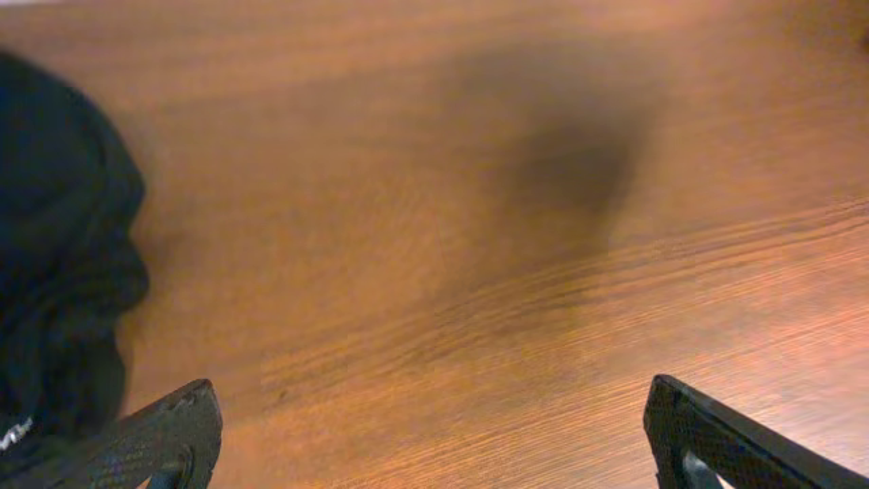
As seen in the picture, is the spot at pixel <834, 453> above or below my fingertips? In the picture, the spot at pixel <834, 453> is below the fingertips.
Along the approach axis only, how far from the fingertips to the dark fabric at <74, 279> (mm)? 168 mm more.
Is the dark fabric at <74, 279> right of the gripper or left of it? Going by the photo, left.
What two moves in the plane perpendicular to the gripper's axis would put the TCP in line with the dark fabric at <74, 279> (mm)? Move 229 mm to the left and 69 mm down.
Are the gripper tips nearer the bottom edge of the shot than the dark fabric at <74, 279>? Yes.
